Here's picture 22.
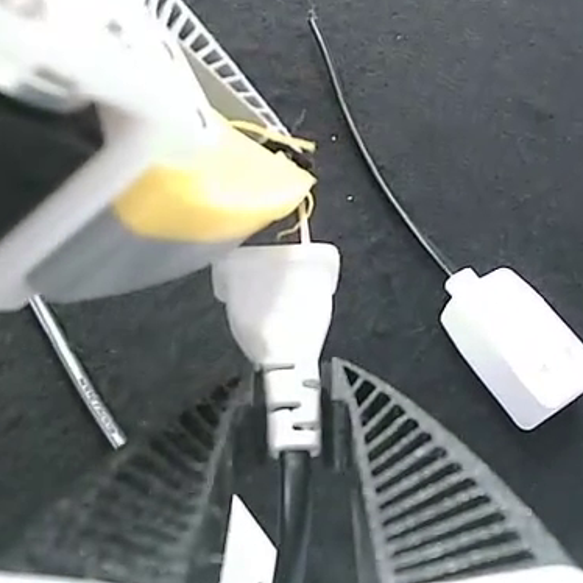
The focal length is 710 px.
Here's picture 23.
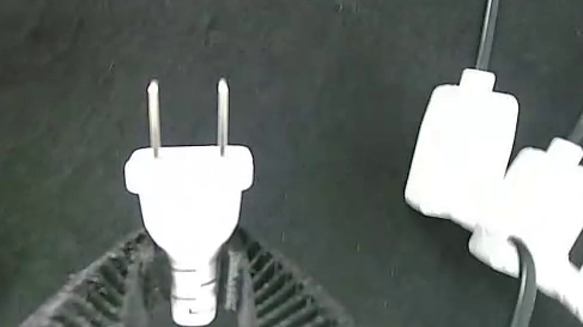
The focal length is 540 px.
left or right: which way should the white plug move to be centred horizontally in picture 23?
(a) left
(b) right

b

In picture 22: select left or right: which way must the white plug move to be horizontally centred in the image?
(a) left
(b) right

a

